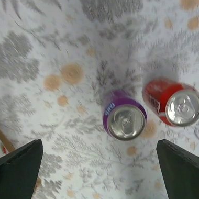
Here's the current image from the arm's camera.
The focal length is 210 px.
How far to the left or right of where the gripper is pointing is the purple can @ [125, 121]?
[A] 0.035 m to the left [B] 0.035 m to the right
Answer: B
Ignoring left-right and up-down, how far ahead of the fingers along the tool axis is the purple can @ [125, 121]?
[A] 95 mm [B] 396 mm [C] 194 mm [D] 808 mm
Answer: A
